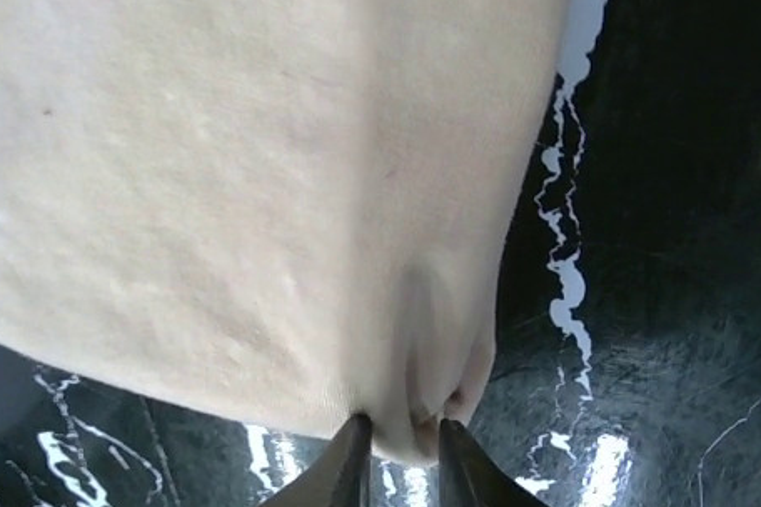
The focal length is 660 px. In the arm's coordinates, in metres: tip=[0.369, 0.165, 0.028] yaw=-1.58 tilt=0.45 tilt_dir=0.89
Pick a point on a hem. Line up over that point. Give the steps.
Hem: pixel (241, 409)
Where the gripper would land: (407, 424)
Gap right in the image ≈ -0.045 m
Gap up in the image ≈ -0.007 m (measured in the arm's xy plane; from this camera angle, the point appears above the landing spot)
Image right, in the arm's axes = (cos(yaw), sin(yaw)) = (cos(-1.58), sin(-1.58)) = (-0.009, -1.000)
Image up, in the arm's axes = (-sin(yaw), cos(yaw)) = (1.000, -0.009)
Move = gap right × image right + gap up × image up = -0.045 × (-0.009, -1.000) + (-0.007) × (1.000, -0.009) = (-0.007, 0.045) m
Target = tip + move = (0.369, 0.165) + (-0.007, 0.045) = (0.362, 0.210) m
Length of the move = √((-0.007)² + 0.045²) = 0.046 m
Lined up to begin with (within 0.02 m)? 0.046 ≥ 0.02, so no
